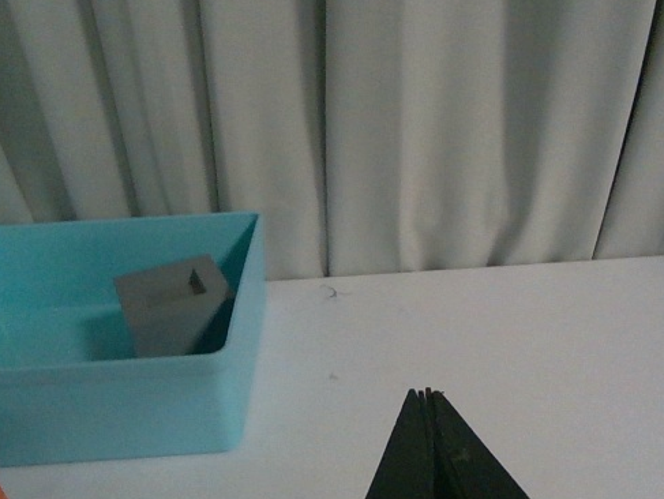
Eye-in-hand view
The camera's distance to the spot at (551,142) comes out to 0.555 m.
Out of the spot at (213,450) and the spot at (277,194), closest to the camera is the spot at (213,450).
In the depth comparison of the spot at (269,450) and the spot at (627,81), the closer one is the spot at (269,450).
